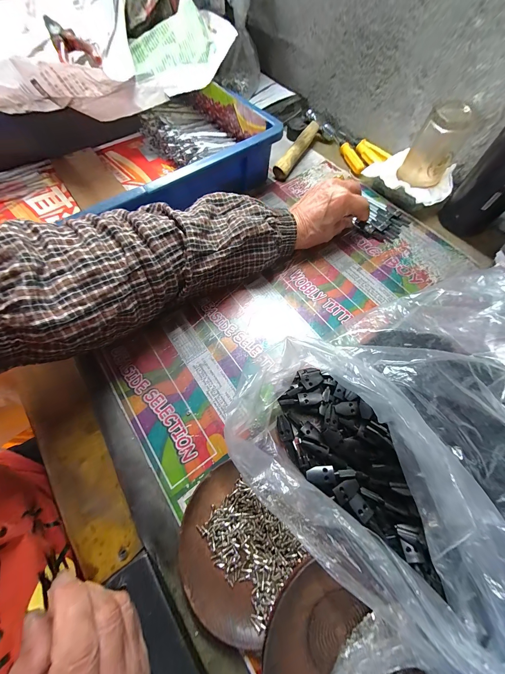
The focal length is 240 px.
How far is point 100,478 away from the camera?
0.704ft

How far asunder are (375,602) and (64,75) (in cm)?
60.5

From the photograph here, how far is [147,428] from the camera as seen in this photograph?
23.4 centimetres

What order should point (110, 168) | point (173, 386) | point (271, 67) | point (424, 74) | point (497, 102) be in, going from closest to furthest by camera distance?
1. point (173, 386)
2. point (497, 102)
3. point (424, 74)
4. point (110, 168)
5. point (271, 67)

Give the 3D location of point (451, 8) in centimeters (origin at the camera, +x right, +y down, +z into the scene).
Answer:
(23.0, -37.9, 27.3)

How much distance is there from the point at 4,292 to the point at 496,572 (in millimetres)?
361

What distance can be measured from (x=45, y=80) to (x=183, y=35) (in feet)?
0.661

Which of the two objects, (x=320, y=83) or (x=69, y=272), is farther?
(x=320, y=83)

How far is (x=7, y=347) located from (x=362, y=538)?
0.280 meters

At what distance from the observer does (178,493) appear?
0.209 meters

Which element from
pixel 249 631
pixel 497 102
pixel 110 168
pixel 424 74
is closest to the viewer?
pixel 249 631

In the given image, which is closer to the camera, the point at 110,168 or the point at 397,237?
the point at 397,237

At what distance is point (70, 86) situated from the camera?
0.316 meters

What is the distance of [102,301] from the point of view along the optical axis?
0.641 ft

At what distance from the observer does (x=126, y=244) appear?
0.205 metres

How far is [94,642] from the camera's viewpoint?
128 millimetres

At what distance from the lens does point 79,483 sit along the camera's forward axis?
0.214 meters

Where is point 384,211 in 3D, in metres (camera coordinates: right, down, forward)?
(0.195, -0.185, 0.348)

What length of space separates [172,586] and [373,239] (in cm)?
43.7

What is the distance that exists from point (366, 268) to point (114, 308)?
0.303 m

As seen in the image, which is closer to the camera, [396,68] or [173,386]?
[173,386]

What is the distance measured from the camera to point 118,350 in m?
0.269

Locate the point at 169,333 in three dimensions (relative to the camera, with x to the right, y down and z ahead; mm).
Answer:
(-98, -5, 278)
